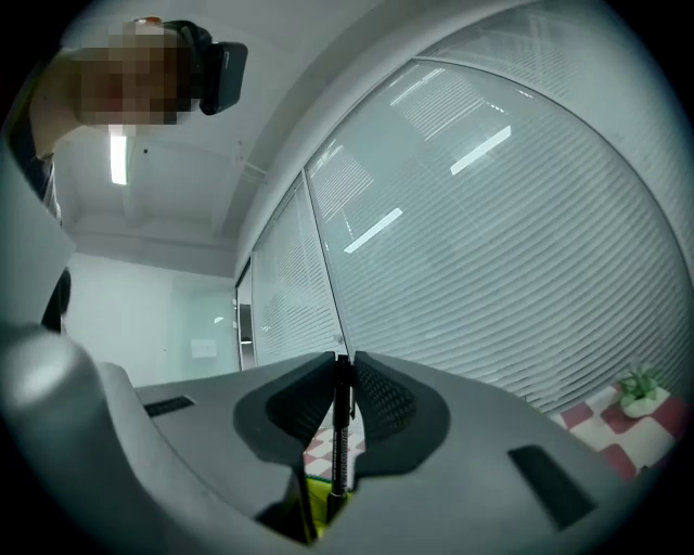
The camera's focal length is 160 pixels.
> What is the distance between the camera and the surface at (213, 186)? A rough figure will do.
~190 centimetres
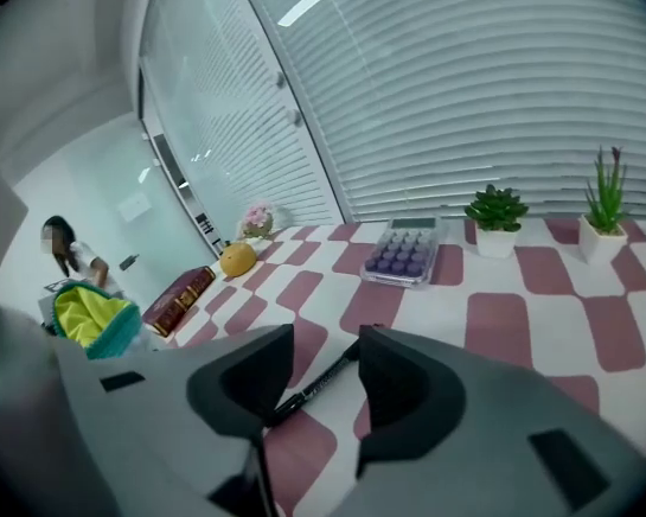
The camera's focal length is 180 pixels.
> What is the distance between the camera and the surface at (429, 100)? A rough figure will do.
~20 centimetres
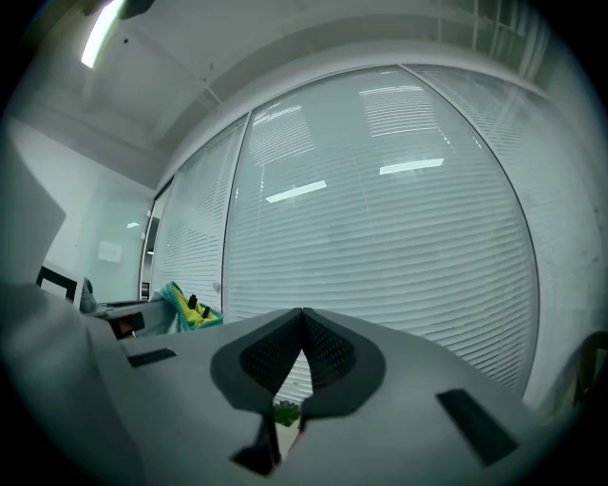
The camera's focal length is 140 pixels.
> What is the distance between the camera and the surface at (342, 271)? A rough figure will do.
~37 centimetres
